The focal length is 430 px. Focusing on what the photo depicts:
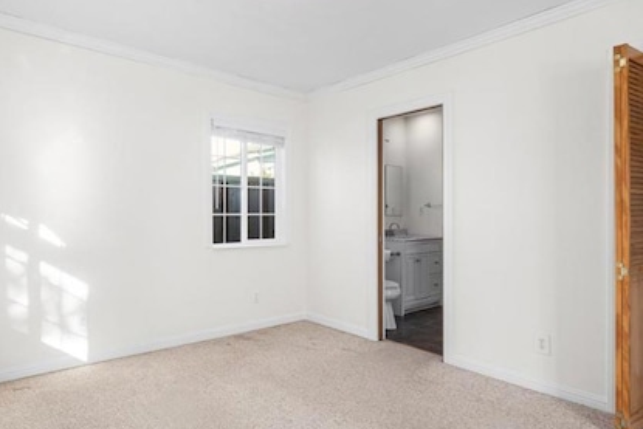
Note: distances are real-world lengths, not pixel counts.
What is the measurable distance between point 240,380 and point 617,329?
2312 millimetres

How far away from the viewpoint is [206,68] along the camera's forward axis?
4027mm

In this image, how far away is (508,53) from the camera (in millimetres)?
3472

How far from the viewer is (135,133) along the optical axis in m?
3.55

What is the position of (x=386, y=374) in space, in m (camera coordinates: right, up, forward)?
(0.47, -1.23, 3.38)

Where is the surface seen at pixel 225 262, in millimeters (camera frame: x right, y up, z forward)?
(-996, -488, 4234)

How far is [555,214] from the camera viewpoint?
3224 millimetres

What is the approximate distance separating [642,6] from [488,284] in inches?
78.5

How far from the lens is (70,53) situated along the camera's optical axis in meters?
3.15

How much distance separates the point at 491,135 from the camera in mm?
3546

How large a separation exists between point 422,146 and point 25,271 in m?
5.10

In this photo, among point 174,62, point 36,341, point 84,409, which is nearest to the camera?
point 84,409

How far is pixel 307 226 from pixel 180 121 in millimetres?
1903

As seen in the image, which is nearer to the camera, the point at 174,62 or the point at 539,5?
the point at 539,5

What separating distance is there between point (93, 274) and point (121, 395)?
1.05m

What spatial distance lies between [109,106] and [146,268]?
1.42 metres

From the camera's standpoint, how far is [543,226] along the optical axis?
10.8 ft

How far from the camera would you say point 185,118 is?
3915mm

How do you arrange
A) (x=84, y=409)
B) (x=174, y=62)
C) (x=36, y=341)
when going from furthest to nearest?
(x=174, y=62) > (x=36, y=341) > (x=84, y=409)

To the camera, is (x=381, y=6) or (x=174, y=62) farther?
(x=174, y=62)

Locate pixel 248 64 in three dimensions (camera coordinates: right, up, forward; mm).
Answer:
(-712, 1408, 4007)

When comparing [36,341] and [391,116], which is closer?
[36,341]

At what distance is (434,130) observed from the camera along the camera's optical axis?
618 cm
